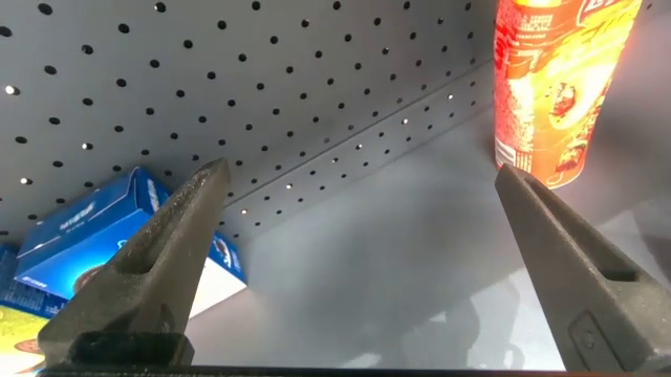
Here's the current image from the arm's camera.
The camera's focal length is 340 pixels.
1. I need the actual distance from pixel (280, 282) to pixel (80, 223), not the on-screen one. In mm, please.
173
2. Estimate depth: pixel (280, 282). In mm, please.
340
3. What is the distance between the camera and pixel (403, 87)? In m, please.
0.308
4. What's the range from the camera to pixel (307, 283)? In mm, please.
330
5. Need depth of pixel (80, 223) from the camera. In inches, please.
10.0
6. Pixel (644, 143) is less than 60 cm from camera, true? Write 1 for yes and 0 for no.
1
